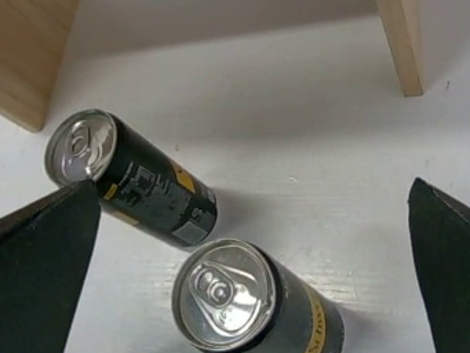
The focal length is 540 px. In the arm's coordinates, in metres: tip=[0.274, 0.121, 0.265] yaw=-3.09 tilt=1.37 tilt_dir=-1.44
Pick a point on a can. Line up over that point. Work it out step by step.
Can: pixel (241, 306)
Where the gripper would land: (409, 323)
Gap right in the picture ~ -0.054 m
Gap up in the picture ~ -0.009 m (as if seen from straight overhead; perspective puts the point's pixel above the landing spot)
Picture right, in the arm's axes = (cos(yaw), sin(yaw)) = (cos(-3.09), sin(-3.09)) = (-0.999, -0.052)
Picture up, in the arm's axes = (-sin(yaw), cos(yaw)) = (0.052, -0.999)
Move = gap right * picture right + gap up * picture up = -0.054 * (-0.999, -0.052) + (-0.009) * (0.052, -0.999) = (0.053, 0.012) m
Goal = tip + move = (0.274, 0.121) + (0.053, 0.012) = (0.327, 0.133) m
Length of the move = sqrt(0.053**2 + 0.012**2) = 0.054 m
Already lined up (within 0.02 m)? 0.054 >= 0.02, so no
